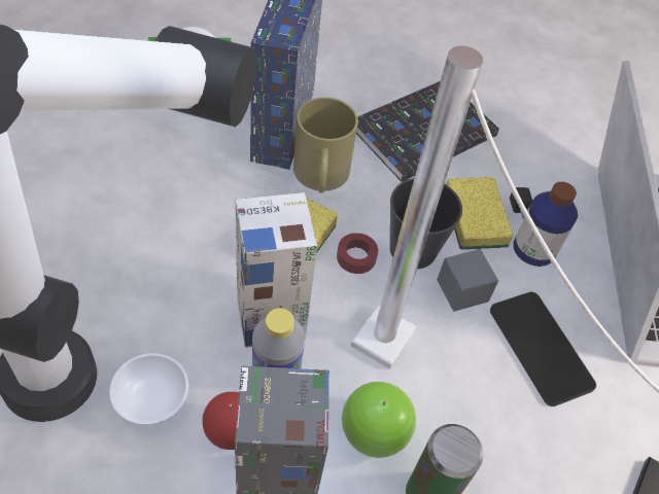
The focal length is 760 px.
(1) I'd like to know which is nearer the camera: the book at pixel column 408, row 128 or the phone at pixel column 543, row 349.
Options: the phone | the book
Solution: the phone
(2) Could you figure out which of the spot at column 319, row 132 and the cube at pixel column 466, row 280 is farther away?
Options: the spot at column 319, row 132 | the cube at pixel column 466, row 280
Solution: the spot at column 319, row 132
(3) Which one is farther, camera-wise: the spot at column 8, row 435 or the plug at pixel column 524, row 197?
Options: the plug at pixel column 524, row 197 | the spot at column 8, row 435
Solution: the plug at pixel column 524, row 197
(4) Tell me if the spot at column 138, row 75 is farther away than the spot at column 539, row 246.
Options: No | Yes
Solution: No
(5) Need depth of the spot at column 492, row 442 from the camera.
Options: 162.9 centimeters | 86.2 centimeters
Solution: 86.2 centimeters
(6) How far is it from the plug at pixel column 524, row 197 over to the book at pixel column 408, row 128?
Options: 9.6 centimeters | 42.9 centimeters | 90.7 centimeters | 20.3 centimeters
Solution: 20.3 centimeters
